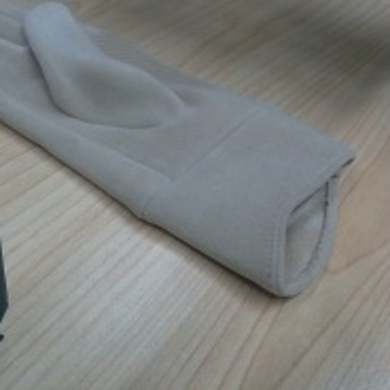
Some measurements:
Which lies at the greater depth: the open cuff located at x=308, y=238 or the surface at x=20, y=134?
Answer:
The surface at x=20, y=134
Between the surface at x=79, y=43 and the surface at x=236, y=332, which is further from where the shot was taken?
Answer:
The surface at x=79, y=43
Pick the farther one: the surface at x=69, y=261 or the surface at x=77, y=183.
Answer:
The surface at x=77, y=183
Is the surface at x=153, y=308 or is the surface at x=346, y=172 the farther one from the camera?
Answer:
The surface at x=346, y=172
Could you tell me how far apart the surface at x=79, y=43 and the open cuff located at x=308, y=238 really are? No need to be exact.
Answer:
14 cm
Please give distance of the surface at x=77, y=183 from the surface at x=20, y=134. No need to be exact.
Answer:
4 cm
